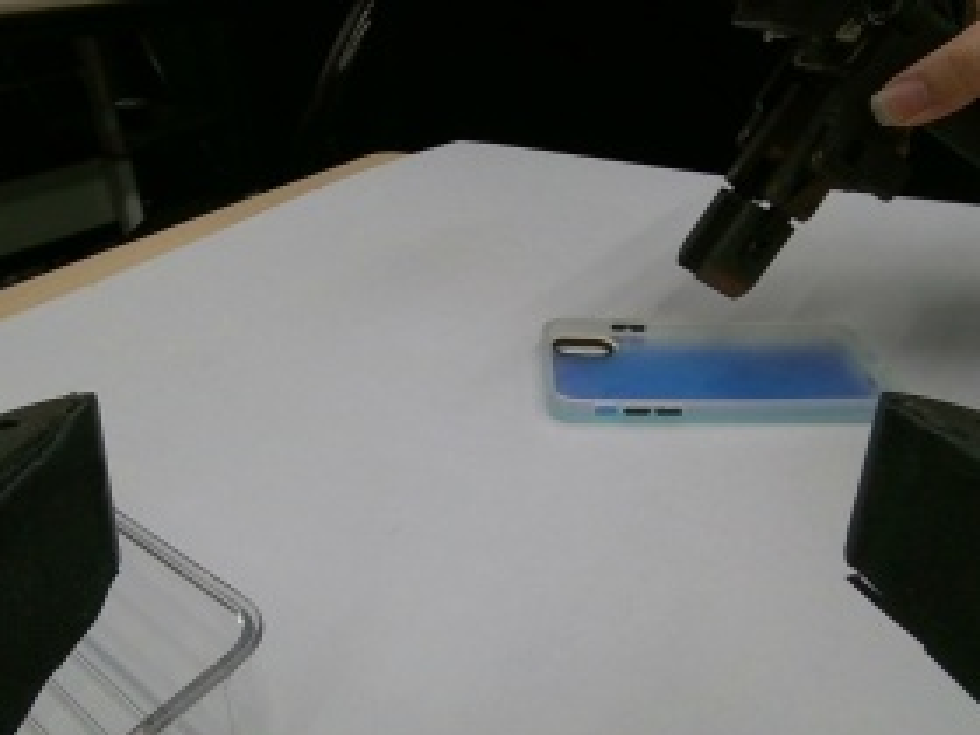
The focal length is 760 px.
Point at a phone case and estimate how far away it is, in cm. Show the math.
Position in the image: (638, 372)
Opposite edges: (547, 371), (876, 371)
Span in pixels = 876 - 547 = 329 px
Real span ≈ 14.9 cm
Distance = focal length · real span / span in pixels = 760 · 14.9 / 329 = 34.4 cm
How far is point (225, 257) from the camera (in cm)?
49.8
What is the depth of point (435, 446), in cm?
31.1
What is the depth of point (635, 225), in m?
0.52
